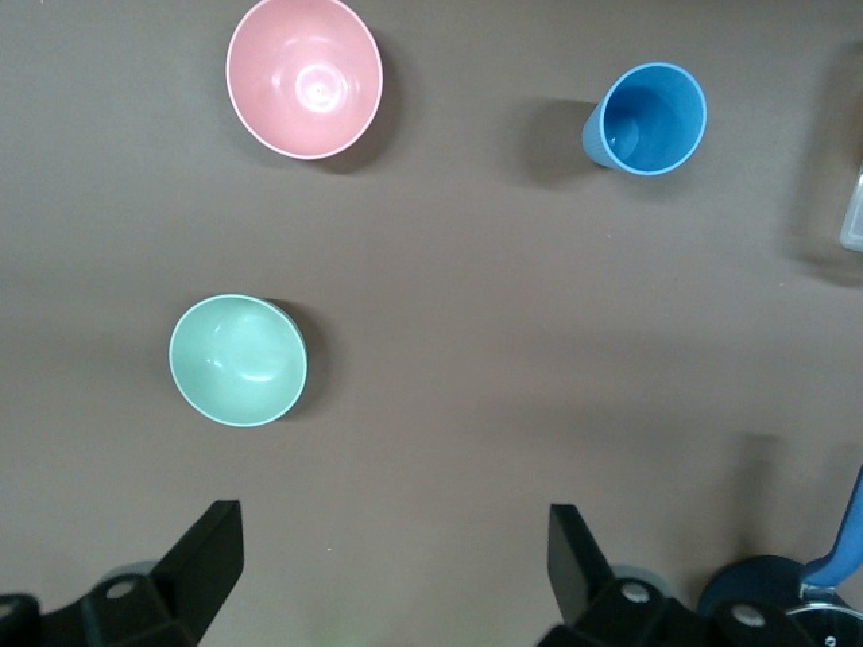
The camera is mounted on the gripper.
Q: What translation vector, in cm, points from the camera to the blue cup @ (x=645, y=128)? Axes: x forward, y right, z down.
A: 48.6, 19.7, -18.5
